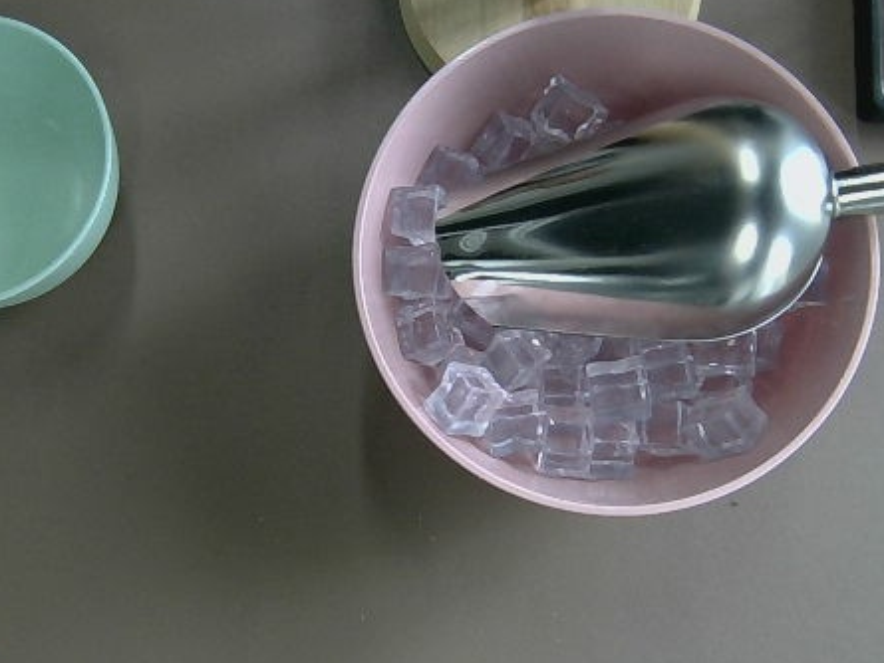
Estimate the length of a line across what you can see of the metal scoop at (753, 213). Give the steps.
True size ≈ 8.0 cm
Endpoints: (720, 104), (782, 310)
Size in the image = √((782 − 720)² + (310 − 104)²) = 215 px
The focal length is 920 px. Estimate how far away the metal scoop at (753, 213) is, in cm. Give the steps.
Depth = focal length × true size ÷ size in the image = 920 × 8.0 ÷ 215 = 34.2 cm
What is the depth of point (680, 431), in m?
0.378
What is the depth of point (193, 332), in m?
0.446
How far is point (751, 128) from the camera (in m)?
0.334
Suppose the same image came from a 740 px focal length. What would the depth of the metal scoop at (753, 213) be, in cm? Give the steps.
Depth = focal length × true size ÷ size in the image = 740 × 8.0 ÷ 215 = 27.5 cm
